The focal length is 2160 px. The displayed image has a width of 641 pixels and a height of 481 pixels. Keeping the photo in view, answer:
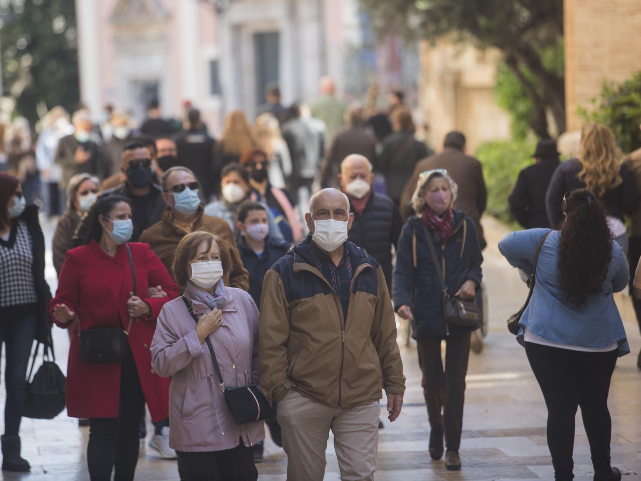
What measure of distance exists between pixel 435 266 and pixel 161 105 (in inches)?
2389

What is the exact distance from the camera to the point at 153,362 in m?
9.96

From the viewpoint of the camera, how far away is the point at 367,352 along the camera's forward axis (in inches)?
392

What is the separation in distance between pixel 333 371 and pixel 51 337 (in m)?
4.39

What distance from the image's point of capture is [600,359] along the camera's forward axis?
11.2 m

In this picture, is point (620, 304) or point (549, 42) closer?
point (620, 304)

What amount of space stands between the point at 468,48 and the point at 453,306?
1535 inches

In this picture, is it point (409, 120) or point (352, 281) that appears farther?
point (409, 120)

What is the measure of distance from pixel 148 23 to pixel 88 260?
62.4 metres

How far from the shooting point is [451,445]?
1298cm

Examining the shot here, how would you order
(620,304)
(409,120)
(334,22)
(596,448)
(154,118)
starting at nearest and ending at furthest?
(596,448), (620,304), (409,120), (154,118), (334,22)

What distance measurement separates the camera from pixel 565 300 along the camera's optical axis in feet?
36.6

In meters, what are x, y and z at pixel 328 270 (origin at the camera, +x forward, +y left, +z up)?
(9.99, -0.04, -0.14)

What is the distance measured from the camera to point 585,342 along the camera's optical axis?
36.4 feet

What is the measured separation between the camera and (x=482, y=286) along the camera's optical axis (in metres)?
19.9

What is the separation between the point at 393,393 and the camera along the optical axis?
10143mm

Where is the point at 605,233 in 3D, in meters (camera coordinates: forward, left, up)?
(11.09, -1.46, 0.04)

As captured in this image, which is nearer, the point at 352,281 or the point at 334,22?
the point at 352,281

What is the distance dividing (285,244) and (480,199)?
4675 millimetres

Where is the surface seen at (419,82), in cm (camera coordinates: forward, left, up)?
(6271, -288, 458)

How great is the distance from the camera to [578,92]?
29.2 meters

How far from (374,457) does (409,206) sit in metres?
7.93

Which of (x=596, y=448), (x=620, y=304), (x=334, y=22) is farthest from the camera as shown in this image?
(x=334, y=22)
